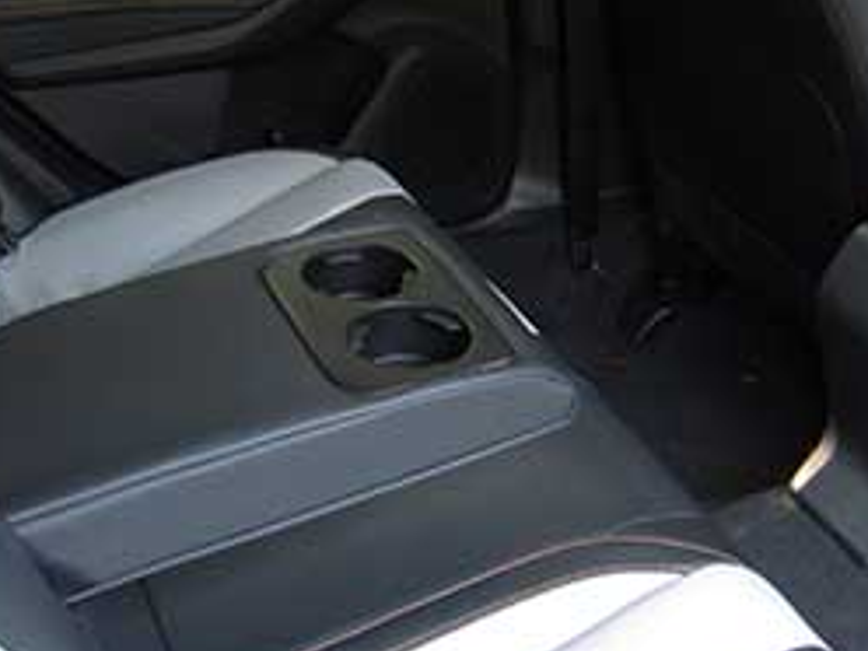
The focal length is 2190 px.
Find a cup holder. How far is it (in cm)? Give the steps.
Pixel: (411, 337)
Edge pixels: (351, 341), (470, 337)
Size in pixels = √((470 − 351)² + (341 − 337)²) = 119 px
Physical size ≈ 8.3 cm
Depth = focal length × physical size ÷ size in pixels = 2190 × 8.3 ÷ 119 = 152.7 cm
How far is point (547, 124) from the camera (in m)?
2.21
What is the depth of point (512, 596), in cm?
131.7
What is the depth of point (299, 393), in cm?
140.7
